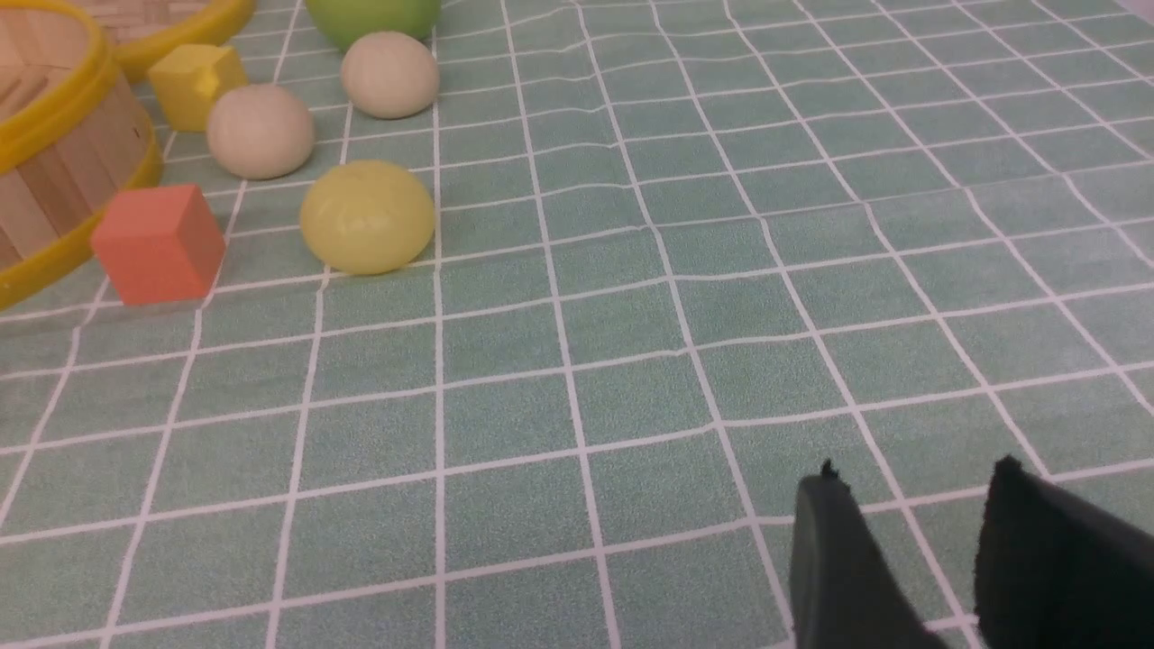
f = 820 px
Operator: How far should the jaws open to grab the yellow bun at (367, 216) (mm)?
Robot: 55 millimeters.
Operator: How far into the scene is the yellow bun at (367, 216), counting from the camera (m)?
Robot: 0.334 meters.
